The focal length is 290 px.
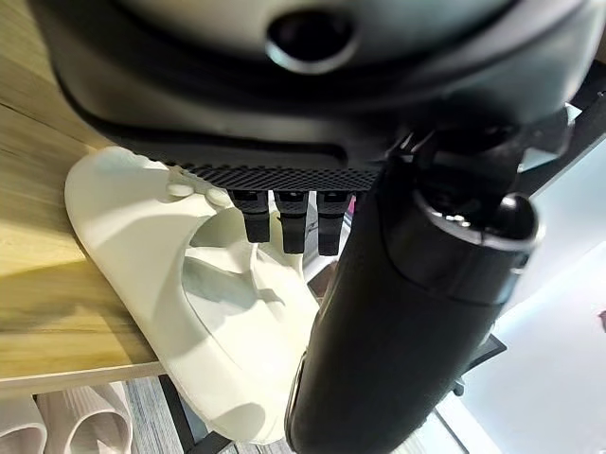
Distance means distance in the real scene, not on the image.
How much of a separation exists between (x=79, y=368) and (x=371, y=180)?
16.3 cm

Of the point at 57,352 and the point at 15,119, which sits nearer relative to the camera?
the point at 57,352

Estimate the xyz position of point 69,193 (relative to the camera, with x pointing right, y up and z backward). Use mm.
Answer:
(-159, 28, -186)

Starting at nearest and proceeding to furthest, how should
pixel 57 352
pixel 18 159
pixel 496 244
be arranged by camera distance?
1. pixel 496 244
2. pixel 57 352
3. pixel 18 159

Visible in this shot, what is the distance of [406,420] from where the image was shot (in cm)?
7.7

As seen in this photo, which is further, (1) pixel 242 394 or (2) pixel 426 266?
(1) pixel 242 394

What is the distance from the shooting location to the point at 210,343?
0.508 ft

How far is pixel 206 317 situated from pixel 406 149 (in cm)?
14.6

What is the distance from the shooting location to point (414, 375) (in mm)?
67

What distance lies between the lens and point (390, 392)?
72 mm

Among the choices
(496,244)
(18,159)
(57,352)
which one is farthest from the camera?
(18,159)

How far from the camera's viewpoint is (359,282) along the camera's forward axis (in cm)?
6.2

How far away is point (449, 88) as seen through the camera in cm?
4.4

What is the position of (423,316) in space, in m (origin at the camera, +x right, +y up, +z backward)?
(0.021, -0.016, -0.058)

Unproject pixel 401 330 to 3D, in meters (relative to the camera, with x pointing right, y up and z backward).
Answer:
(0.018, -0.020, -0.061)

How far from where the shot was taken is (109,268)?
0.549 ft

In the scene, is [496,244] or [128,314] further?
[128,314]

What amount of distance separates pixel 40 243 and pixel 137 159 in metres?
0.084

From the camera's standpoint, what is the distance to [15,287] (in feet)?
0.456

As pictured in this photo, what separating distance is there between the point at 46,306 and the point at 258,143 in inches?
6.29

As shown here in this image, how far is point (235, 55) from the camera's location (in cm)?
4.2

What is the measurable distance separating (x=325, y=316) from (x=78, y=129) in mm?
285

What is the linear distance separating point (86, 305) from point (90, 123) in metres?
0.143
